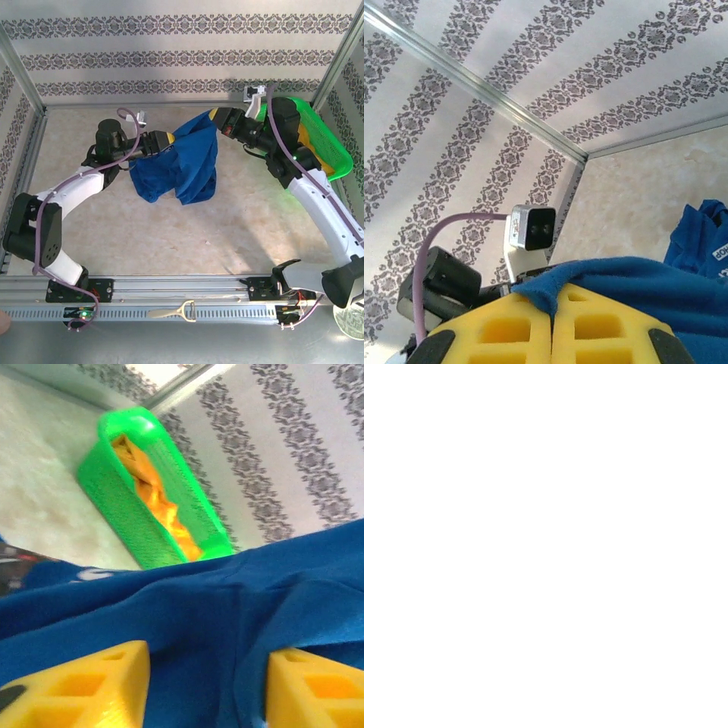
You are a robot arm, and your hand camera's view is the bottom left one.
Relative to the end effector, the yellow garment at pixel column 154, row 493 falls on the left.
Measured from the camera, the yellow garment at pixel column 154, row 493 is 0.414 m away.
